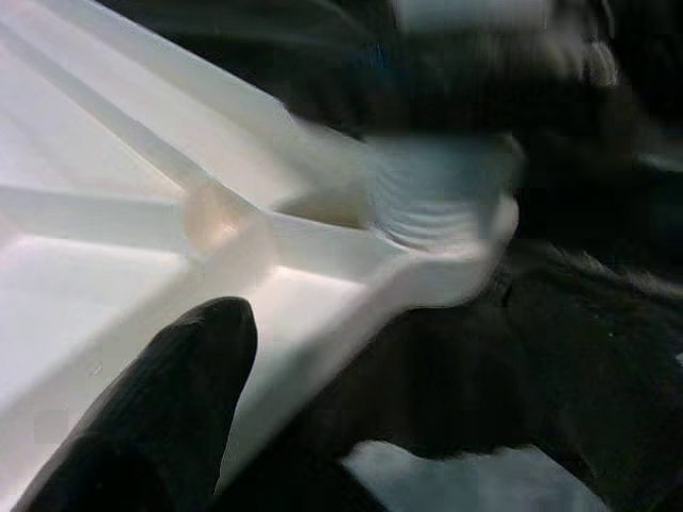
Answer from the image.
Measured from the camera, the farther of the spot at [605, 390] and the spot at [363, 344] is the spot at [363, 344].
